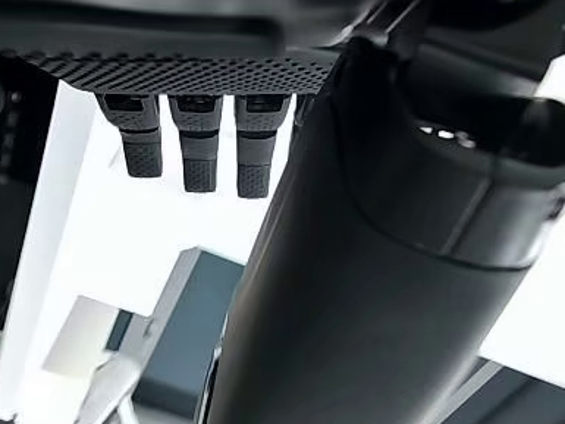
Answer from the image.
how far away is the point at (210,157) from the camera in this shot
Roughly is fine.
18 centimeters.
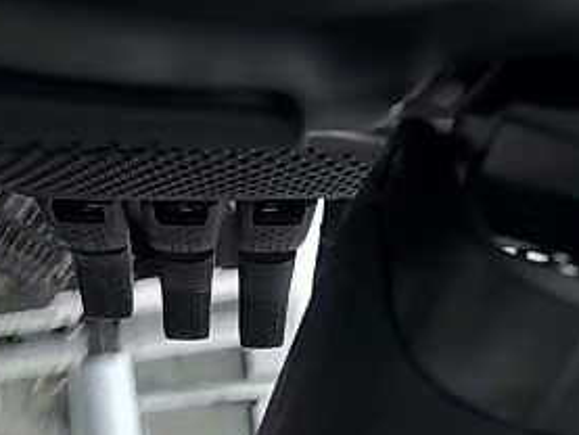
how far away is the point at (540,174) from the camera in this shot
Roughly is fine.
6 centimeters.
